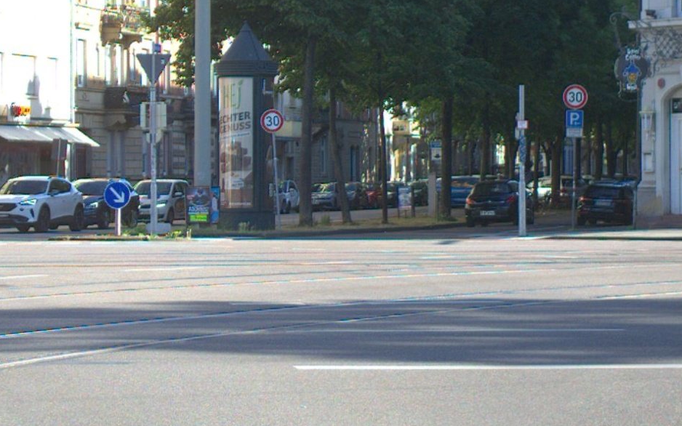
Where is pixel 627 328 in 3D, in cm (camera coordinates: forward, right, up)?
(2082, 237, -95)

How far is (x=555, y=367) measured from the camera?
17.4 metres

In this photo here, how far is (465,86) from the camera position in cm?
7919

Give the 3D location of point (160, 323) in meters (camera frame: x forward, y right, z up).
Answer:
(21.22, -1.54, -0.94)

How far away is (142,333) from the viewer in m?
19.7

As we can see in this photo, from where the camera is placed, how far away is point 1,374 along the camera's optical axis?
16270 mm

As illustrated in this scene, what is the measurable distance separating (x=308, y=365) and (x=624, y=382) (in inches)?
89.1

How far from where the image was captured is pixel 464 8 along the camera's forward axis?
76427 millimetres

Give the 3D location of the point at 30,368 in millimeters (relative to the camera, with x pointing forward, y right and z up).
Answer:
(16731, -2089, -1041)

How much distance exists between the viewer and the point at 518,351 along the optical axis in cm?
1863

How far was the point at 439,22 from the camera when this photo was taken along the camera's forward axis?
69711 millimetres

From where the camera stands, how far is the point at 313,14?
67.7 m

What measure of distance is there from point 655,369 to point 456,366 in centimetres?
137

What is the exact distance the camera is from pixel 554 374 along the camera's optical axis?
16.6 m
